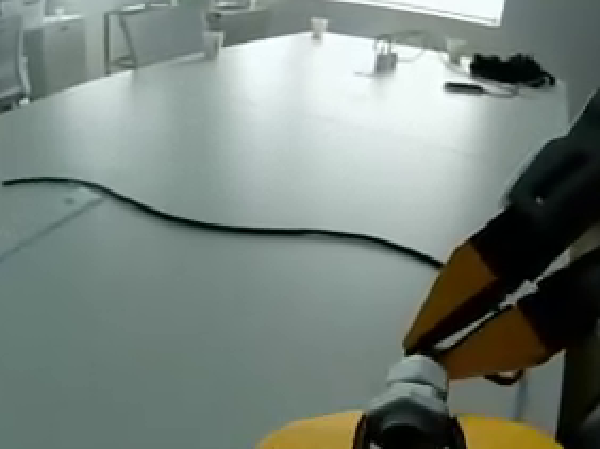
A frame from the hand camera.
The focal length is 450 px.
camera-to-spot at pixel (x=307, y=94) distance: 1.028 meters
direct distance the spot at pixel (x=594, y=186)–the spot at pixel (x=464, y=145): 0.687 meters
depth difference (the spot at pixel (x=171, y=60) farther than the spot at pixel (x=471, y=422)): 1.270 meters
